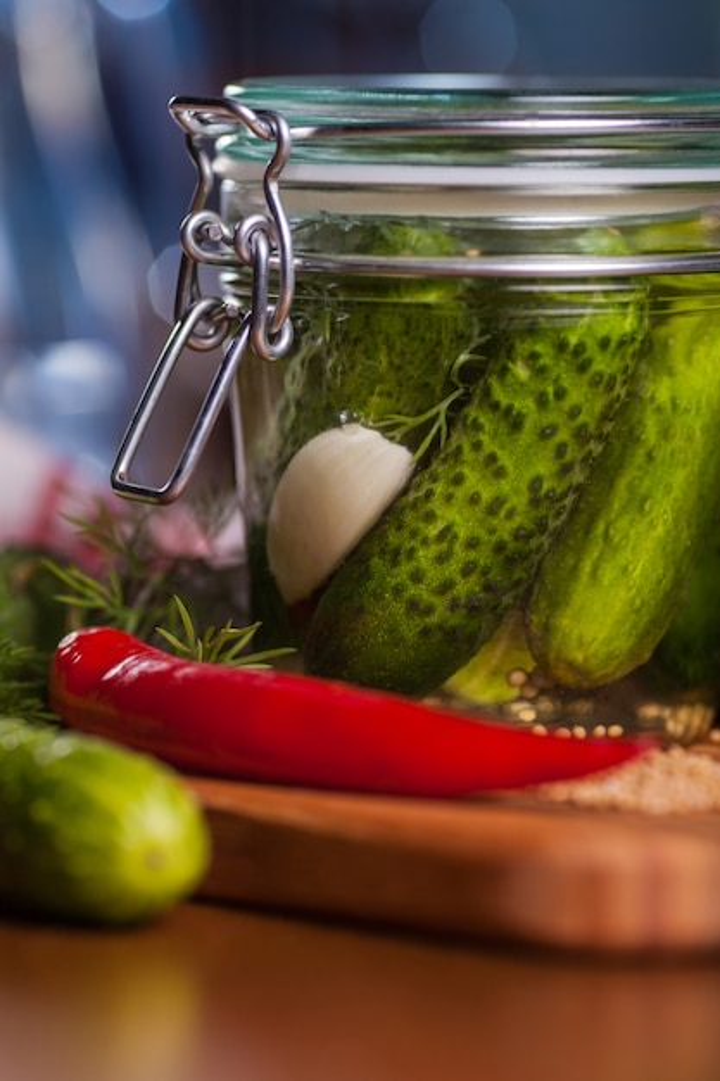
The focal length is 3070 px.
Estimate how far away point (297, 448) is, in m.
0.496
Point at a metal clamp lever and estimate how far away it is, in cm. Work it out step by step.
Location: (201, 418)
Endpoints: (137, 499), (223, 304)
Apparent size = √((223 - 137)² + (499 - 304)²) = 213 px
Actual size ≈ 3.3 cm
Distance from the camera = focal length × actual size / apparent size = 3070 × 3.3 / 213 = 47.6 cm
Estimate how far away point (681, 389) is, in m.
0.483
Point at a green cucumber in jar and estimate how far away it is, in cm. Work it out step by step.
Location: (484, 498)
Endpoints: (356, 681), (632, 284)
Apparent size = √((632 - 356)² + (681 - 284)²) = 484 px
Actual size ≈ 7.5 cm
Distance from the camera = focal length × actual size / apparent size = 3070 × 7.5 / 484 = 47.6 cm
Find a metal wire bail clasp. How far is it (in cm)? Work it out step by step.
Location: (214, 309)
Endpoints: (163, 503), (259, 113)
Apparent size = √((259 - 163)² + (503 - 113)²) = 402 px
Actual size ≈ 6.3 cm
Distance from the camera = focal length × actual size / apparent size = 3070 × 6.3 / 402 = 48.1 cm
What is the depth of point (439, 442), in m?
0.481
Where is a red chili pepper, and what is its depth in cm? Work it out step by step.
Location: (299, 726)
Endpoints: (50, 684), (646, 746)
Apparent size = √((646 - 50)² + (746 - 684)²) = 599 px
Actual size ≈ 8.8 cm
Distance from the camera = focal length × actual size / apparent size = 3070 × 8.8 / 599 = 45.1 cm
